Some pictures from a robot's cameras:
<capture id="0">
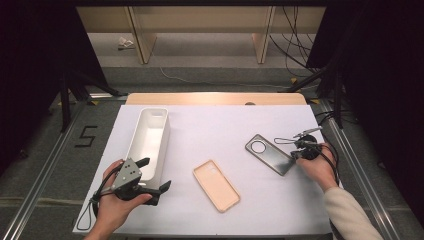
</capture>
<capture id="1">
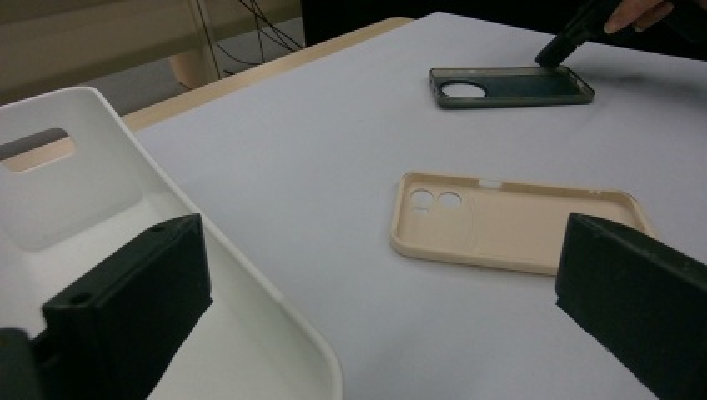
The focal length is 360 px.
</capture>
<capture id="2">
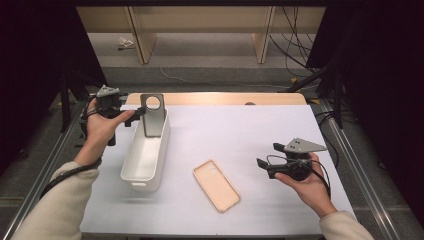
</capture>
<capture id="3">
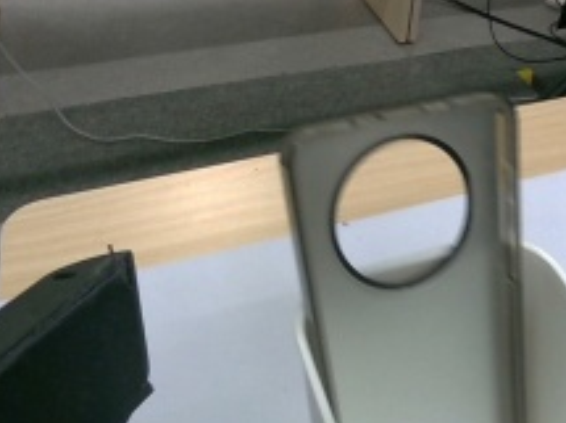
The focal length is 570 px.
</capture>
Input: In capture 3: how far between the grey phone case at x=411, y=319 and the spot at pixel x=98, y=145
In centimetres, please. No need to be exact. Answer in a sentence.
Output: The distance of the grey phone case at x=411, y=319 from the spot at pixel x=98, y=145 is about 140 cm.
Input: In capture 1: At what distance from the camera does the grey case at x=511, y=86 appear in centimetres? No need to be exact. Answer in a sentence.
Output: The grey case at x=511, y=86 has a depth from the camera of 41 cm.
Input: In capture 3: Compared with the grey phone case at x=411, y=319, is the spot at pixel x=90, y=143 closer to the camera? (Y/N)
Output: N
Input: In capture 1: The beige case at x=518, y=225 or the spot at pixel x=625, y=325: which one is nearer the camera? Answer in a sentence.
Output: The beige case at x=518, y=225 and the spot at pixel x=625, y=325 differ in depth, and the closer of them is the spot at pixel x=625, y=325.
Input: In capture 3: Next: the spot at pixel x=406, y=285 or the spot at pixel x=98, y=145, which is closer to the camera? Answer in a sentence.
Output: For the spot at pixel x=406, y=285 versus the spot at pixel x=98, y=145, closer to the camera is the spot at pixel x=406, y=285.
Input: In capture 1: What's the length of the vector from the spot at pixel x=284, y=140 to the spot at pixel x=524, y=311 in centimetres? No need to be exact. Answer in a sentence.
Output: Going straight from the spot at pixel x=284, y=140 to the spot at pixel x=524, y=311 covers 25 cm.
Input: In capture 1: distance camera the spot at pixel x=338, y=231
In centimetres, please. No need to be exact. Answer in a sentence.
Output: The spot at pixel x=338, y=231 appears at a camera distance of 26 cm.
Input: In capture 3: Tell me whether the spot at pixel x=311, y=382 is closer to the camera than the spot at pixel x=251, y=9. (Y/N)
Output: Y
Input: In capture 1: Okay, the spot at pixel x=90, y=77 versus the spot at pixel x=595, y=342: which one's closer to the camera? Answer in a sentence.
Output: Of the two, the spot at pixel x=90, y=77 and the spot at pixel x=595, y=342, the one nearest the camera is the spot at pixel x=595, y=342.
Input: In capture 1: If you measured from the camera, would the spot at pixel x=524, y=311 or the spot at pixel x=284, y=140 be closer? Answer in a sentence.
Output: When the spot at pixel x=524, y=311 and the spot at pixel x=284, y=140 are compared by distance to the camera, the closer is the spot at pixel x=524, y=311.
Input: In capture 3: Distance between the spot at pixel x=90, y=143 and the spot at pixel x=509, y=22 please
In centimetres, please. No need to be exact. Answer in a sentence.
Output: distance from the spot at pixel x=90, y=143 to the spot at pixel x=509, y=22 is roughly 137 cm
